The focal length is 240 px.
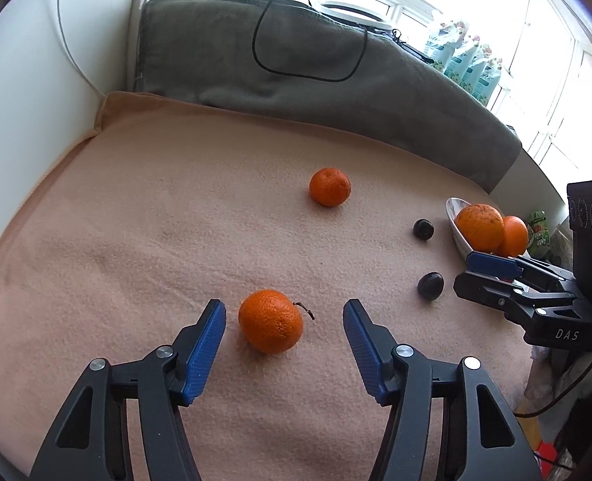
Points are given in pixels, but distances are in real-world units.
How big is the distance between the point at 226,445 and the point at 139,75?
44.7cm

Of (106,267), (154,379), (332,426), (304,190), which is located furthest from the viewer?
(304,190)

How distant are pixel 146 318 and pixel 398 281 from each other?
19.5 centimetres

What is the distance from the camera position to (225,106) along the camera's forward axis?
0.315 meters

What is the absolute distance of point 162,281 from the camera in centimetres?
13.9

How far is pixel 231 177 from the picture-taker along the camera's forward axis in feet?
0.764

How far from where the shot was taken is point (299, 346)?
0.138 m

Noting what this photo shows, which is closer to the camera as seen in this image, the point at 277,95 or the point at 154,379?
the point at 154,379

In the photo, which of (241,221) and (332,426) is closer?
(332,426)

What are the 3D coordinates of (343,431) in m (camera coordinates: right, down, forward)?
(0.029, 0.108, 0.104)

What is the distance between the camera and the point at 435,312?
0.184 meters

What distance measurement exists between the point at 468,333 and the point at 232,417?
21.1cm

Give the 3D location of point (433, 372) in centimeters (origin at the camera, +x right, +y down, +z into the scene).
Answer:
(4.8, 4.5, 6.5)

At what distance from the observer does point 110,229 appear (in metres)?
0.150

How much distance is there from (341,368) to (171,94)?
40.6 cm

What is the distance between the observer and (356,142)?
1.211 feet

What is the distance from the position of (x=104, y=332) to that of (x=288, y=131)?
335 millimetres

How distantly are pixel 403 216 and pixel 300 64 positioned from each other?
0.251m

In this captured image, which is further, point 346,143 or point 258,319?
point 346,143

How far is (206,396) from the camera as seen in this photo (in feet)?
0.333

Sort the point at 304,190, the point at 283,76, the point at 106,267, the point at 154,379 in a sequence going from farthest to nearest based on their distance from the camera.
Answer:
the point at 283,76
the point at 304,190
the point at 106,267
the point at 154,379

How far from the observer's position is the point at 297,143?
0.318 meters

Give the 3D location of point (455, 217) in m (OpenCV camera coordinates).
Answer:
(0.224, -0.032, 0.287)
